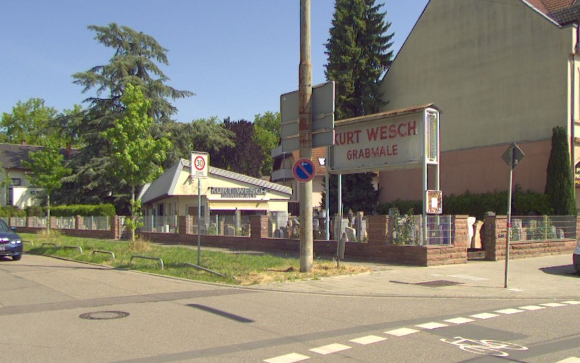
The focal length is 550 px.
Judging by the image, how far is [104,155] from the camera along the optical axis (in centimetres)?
1902

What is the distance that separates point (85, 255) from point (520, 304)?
40.9 feet

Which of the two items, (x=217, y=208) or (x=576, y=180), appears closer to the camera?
(x=576, y=180)

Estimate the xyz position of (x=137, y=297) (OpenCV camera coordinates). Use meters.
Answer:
(-2.69, 1.95, 9.32)

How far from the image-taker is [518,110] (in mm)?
29979

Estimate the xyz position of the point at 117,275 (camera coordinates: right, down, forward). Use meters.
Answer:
(-4.18, 2.17, 12.82)

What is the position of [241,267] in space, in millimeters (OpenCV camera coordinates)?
(-1227, 2085, 13607)

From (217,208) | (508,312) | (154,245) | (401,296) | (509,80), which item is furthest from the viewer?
(217,208)

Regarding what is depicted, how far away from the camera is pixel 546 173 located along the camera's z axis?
26876 mm

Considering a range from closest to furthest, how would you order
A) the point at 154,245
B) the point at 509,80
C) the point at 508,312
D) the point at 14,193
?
the point at 508,312
the point at 154,245
the point at 509,80
the point at 14,193

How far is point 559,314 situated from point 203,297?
5632mm

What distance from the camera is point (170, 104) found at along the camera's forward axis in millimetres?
73182

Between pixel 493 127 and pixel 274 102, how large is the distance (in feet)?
67.1

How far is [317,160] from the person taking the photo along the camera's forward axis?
1922 cm

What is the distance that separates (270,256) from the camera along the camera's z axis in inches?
663

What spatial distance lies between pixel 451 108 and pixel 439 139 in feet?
8.18

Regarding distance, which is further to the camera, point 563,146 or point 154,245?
point 563,146

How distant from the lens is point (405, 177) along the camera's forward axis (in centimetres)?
3496

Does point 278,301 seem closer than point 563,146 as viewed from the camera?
Yes

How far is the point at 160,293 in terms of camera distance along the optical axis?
9.80 metres

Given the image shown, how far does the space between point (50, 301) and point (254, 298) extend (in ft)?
11.3

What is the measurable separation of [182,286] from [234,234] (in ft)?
35.6

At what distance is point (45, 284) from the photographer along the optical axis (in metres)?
10.6
